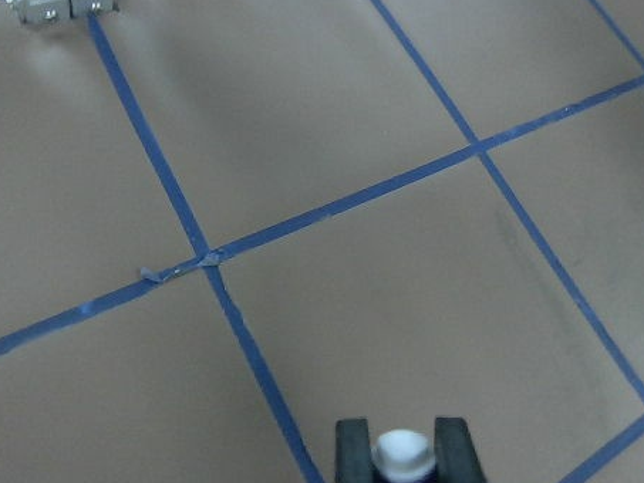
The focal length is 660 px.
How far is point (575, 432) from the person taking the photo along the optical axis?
45.0cm

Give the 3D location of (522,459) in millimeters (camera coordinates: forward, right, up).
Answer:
(432, 132, -144)

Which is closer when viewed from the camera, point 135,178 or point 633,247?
point 135,178

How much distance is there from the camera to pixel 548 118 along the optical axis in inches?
22.54

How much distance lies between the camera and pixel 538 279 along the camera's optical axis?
1.628ft

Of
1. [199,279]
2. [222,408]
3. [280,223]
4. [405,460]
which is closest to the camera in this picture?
[405,460]

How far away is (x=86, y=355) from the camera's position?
1.289 feet

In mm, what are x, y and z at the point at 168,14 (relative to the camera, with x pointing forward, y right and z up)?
(512, -119, 176)

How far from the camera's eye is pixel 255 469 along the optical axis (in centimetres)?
38.9

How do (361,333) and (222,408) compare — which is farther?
(361,333)

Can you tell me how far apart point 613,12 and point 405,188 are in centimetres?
34.4

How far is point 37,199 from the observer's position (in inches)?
16.76

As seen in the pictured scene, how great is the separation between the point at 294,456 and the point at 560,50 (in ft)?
1.476

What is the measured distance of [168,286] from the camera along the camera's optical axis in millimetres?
423

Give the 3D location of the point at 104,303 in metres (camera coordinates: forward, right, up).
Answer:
(0.408, -0.132, -0.038)

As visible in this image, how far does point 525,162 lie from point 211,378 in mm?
312

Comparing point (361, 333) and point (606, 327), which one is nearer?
point (361, 333)

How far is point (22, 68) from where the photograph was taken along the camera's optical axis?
1.512 ft

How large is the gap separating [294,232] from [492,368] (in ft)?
0.547

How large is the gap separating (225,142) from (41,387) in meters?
0.202

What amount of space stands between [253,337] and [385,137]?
7.72 inches

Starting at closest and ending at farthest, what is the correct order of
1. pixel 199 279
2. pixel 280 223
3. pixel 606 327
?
pixel 199 279 → pixel 280 223 → pixel 606 327

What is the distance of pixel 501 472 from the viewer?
0.425 metres
